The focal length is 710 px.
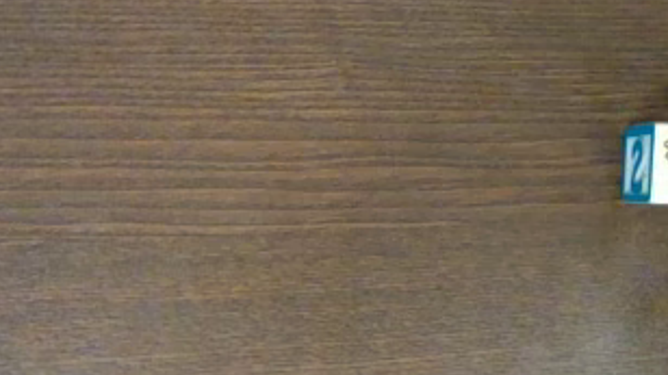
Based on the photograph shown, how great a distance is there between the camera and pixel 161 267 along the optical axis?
277 mm

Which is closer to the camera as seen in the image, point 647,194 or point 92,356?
point 647,194

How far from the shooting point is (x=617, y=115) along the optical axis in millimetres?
273

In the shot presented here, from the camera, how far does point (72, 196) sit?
0.277m

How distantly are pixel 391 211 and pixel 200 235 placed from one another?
0.234 ft

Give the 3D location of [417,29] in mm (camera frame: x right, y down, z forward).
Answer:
(33, -60, 275)

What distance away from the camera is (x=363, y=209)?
275 mm

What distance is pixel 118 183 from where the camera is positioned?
0.909 feet

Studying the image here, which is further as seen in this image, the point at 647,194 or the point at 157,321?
the point at 157,321

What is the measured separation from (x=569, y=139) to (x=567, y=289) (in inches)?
2.40

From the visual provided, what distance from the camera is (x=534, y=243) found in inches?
10.80

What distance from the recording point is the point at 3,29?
0.911ft

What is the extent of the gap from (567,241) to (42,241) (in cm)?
19.6

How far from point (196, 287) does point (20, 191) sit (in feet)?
0.225

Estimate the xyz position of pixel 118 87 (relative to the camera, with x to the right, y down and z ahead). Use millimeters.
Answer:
(-75, -35, 277)

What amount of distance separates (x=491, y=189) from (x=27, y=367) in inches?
7.24

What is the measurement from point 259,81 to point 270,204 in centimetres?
4.6

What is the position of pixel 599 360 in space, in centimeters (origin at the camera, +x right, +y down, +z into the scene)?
(11.0, 7.2, 27.4)

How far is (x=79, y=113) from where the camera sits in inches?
10.92

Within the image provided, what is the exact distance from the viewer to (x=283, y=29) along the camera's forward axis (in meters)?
0.276
